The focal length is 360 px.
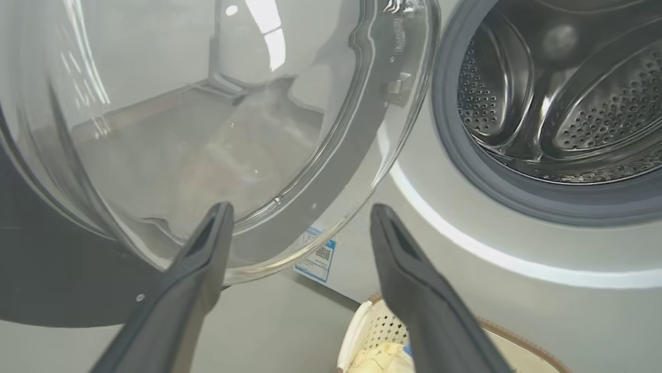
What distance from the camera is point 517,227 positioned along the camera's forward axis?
50.0cm

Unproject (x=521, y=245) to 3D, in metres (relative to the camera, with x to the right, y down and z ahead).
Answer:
(0.260, 0.081, 0.507)

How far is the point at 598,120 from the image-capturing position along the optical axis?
0.72 meters

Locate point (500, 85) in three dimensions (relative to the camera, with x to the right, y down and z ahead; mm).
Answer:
(353, -212, 771)

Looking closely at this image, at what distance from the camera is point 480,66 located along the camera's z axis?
0.76 meters

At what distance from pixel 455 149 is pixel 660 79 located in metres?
0.48

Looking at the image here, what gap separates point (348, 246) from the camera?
612mm

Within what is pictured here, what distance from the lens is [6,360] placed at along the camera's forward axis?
474 millimetres

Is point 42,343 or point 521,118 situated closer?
point 42,343

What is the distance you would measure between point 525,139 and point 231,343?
0.71 metres

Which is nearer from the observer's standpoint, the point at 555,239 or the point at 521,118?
the point at 555,239

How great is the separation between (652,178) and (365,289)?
1.393 feet

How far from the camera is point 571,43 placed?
689 mm

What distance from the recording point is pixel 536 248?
501 mm

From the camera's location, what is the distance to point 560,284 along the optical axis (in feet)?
1.60

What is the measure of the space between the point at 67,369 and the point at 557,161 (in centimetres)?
96.5

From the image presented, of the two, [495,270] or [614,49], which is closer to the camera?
[495,270]

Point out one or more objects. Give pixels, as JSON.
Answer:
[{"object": "door", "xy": [162, 89]}]
